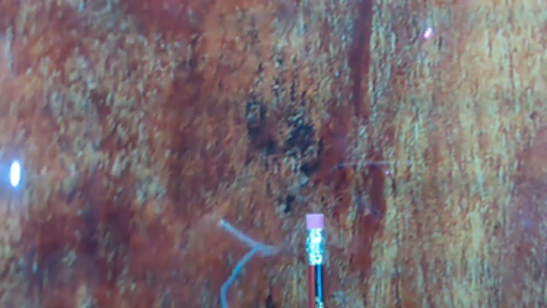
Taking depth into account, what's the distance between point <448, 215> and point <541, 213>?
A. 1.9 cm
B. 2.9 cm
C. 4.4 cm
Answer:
C.
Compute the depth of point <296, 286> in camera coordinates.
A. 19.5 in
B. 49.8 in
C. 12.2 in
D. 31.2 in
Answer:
C.
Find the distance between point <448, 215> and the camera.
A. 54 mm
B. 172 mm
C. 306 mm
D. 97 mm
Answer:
C.
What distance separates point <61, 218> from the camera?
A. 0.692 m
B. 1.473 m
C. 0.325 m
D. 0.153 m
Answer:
C.
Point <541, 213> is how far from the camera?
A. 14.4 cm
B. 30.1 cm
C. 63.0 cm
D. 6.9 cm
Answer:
B.
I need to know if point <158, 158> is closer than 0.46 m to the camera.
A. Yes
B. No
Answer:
A.
